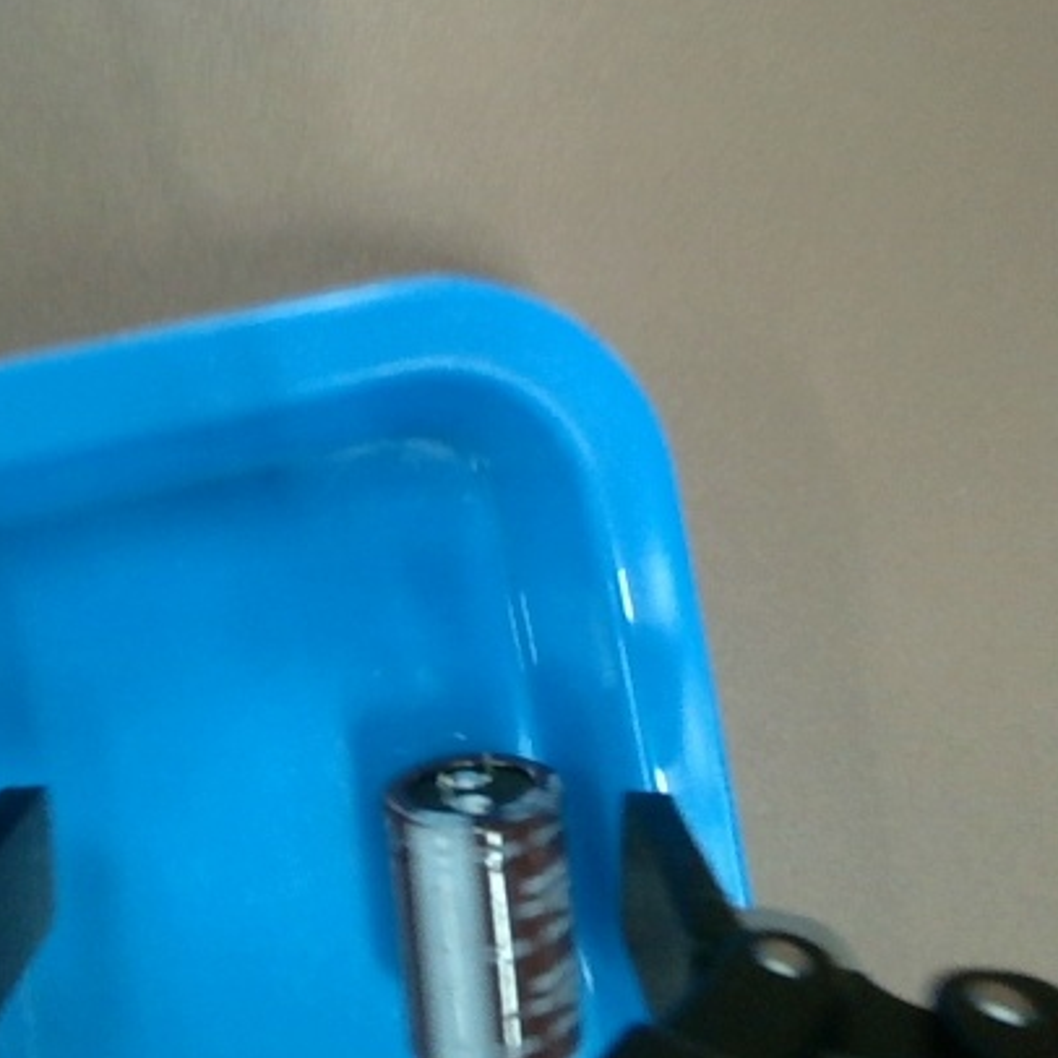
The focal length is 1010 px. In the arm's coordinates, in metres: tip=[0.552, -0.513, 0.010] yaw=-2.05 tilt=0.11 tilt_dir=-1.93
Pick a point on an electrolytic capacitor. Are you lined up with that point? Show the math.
Electrolytic capacitor: pixel (475, 822)
Where the gripper would land: (331, 816)
Gap right in the image ≈ 0.022 m
Gap up in the image ≈ 0.008 m
Image right, in the arm's axes = (cos(yaw), sin(yaw)) = (cos(-2.05), sin(-2.05)) = (-0.461, -0.887)
Image up, in the arm's axes = (-sin(yaw), cos(yaw)) = (0.887, -0.461)
Move = gap right × image right + gap up × image up = 0.022 × (-0.461, -0.887) + 0.008 × (0.887, -0.461) = (-0.003, -0.023) m
New position = tip + move = (0.552, -0.513) + (-0.003, -0.023) = (0.549, -0.536) m
Distance to move = √((-0.003)² + (-0.023)²) = 0.023 m
Lined up (within 0.02 m)? 0.023 ≥ 0.02, so no
